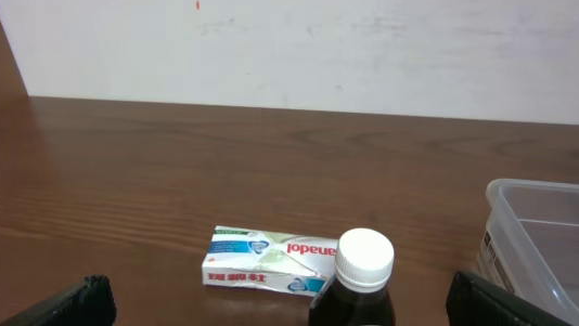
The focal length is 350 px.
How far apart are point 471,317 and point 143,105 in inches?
25.14

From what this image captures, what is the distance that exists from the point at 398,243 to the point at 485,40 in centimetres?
37.9

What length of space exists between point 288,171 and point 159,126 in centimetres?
24.4

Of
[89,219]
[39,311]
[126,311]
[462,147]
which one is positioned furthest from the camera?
[462,147]

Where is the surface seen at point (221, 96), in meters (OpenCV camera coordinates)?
(-0.122, -0.118, 0.627)

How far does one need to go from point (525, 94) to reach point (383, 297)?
1.767 feet

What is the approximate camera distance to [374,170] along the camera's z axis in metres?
0.460

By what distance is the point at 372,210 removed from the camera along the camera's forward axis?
1.279 ft

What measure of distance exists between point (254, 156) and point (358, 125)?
7.57 inches

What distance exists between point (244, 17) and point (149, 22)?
6.35 inches

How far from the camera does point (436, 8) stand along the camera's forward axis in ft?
1.728

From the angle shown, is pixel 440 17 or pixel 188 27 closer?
pixel 440 17

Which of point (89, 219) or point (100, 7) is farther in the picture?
point (100, 7)

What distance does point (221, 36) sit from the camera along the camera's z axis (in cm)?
57.4

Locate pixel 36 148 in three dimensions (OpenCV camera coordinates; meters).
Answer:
(-0.363, -0.020, 0.484)

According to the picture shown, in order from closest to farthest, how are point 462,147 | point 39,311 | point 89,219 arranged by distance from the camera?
point 39,311
point 89,219
point 462,147

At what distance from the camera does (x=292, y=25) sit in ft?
1.825

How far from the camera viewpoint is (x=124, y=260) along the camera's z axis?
314mm

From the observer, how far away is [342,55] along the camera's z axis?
573 mm

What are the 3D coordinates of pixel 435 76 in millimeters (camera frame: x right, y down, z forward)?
(234, -139, 577)

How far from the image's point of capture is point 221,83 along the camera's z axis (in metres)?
0.615

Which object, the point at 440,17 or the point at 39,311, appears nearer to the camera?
the point at 39,311

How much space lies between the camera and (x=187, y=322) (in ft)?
0.870
